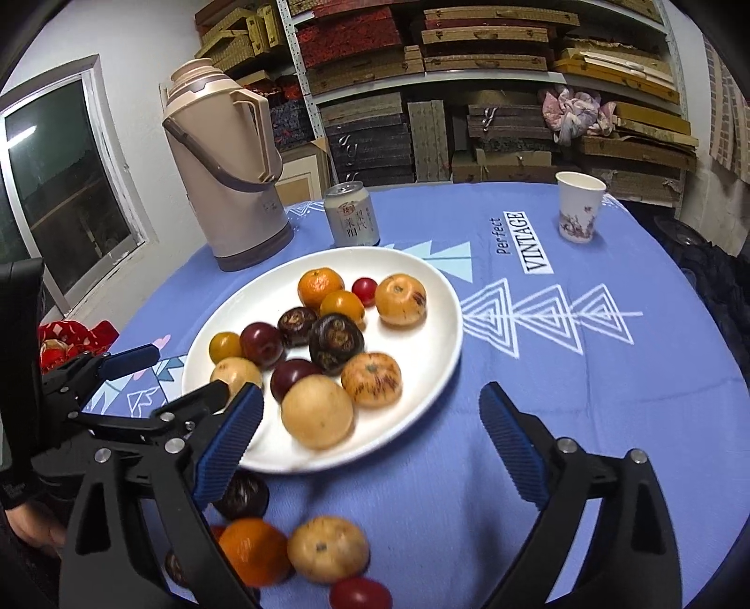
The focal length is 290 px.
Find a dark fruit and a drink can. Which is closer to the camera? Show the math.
Dark fruit: pixel (243, 494), depth ≈ 14.5 cm
Drink can: pixel (352, 215), depth ≈ 35.8 cm
Comparison: 14.5 < 35.8
Answer: dark fruit
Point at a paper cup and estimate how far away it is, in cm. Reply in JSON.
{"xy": [579, 206], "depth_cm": 27.5}
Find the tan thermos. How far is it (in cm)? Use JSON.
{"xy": [228, 187], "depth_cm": 36.8}
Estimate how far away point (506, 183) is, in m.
0.50
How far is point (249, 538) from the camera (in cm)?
10.5
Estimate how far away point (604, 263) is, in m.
0.26
